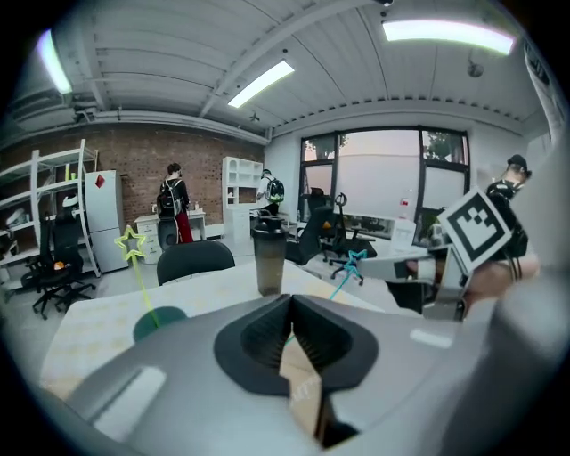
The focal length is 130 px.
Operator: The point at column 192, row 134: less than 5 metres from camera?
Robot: Yes
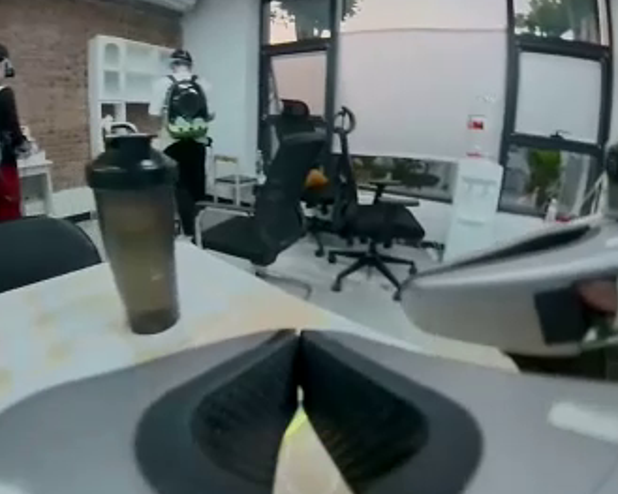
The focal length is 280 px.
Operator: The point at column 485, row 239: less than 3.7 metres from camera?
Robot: Yes
